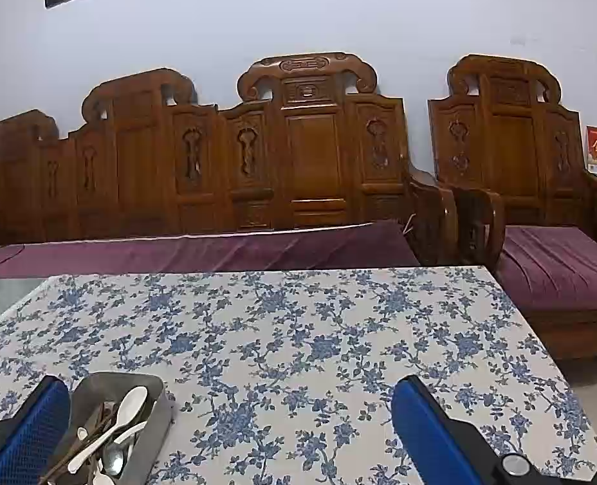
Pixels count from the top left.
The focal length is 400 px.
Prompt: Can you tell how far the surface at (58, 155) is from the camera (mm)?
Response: 1536

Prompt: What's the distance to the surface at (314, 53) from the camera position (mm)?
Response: 1400

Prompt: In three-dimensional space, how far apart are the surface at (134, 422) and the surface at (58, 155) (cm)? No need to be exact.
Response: 155

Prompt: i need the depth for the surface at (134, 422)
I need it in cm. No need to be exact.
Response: 42

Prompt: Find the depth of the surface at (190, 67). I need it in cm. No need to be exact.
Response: 145

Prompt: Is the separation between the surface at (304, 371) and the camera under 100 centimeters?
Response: Yes

